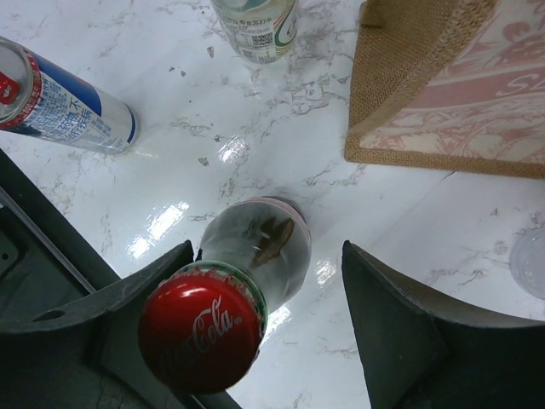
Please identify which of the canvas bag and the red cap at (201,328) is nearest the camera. red cap
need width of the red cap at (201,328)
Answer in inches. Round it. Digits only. 1
